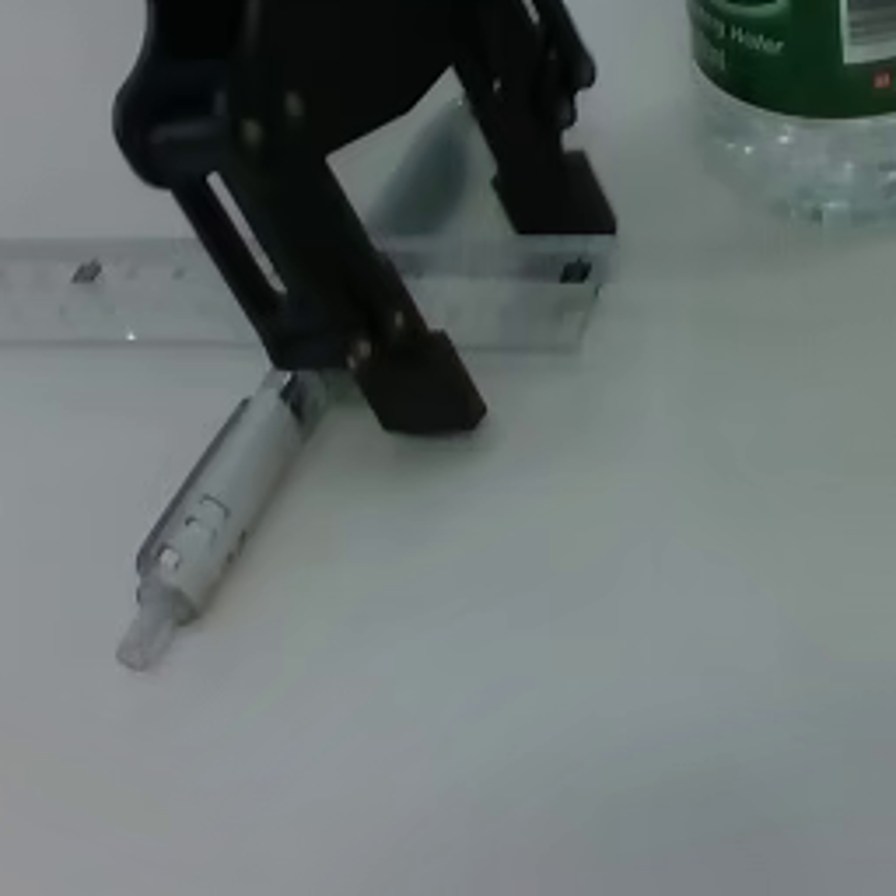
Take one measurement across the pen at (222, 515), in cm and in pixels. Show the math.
Real span ~ 1.4 cm
Endpoints: (179, 487), (249, 533)
Apparent span = sqrt((249 - 179)**2 + (533 - 487)**2) = 84 px
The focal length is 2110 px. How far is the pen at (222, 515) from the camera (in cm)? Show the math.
Distance from the camera = focal length * real span / apparent span = 2110 * 1.4 / 84 = 35.2 cm
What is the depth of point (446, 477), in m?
0.368
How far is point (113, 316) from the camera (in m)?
0.408
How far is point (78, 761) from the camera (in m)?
0.332
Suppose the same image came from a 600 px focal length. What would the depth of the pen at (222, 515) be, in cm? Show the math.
Distance from the camera = focal length * real span / apparent span = 600 * 1.4 / 84 = 10.0 cm
